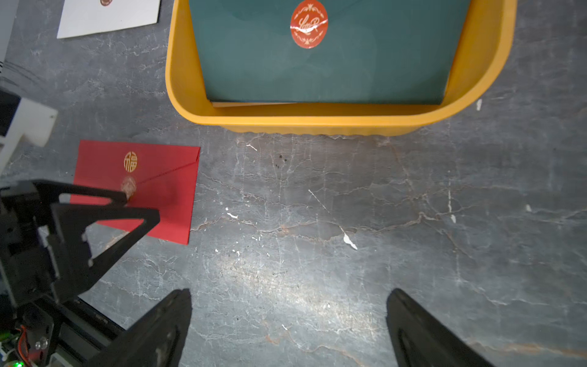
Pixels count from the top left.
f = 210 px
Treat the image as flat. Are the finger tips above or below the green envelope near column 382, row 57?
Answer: below
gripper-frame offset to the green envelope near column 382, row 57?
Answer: right by 7.2 centimeters, up by 9.7 centimeters, forward by 12.1 centimeters
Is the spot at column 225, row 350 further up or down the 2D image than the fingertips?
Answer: down
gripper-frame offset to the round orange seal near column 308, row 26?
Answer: right by 1.5 centimeters, up by 11.9 centimeters, forward by 14.0 centimeters
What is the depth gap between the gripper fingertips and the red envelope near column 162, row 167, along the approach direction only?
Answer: 18.0 centimeters
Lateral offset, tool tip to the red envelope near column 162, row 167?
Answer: left by 16.3 centimeters
